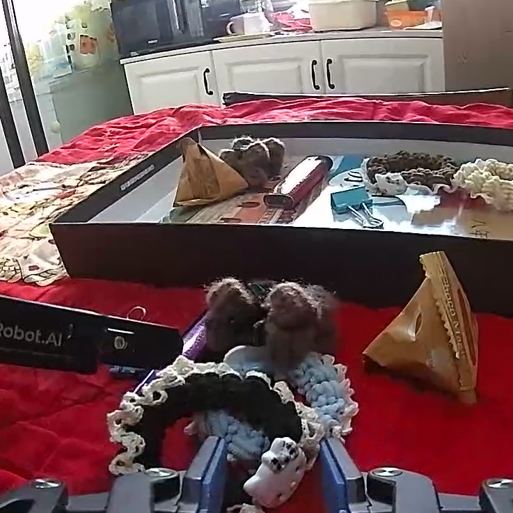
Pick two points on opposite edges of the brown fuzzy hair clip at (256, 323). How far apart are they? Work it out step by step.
True size: about 5.8 cm
Opposite edges: (205, 320), (335, 329)
Size in the image = sqrt((335 - 205)^2 + (329 - 320)^2) = 130 px
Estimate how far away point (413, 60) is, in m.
1.573
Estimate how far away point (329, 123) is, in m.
0.429
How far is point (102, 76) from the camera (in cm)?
203.2
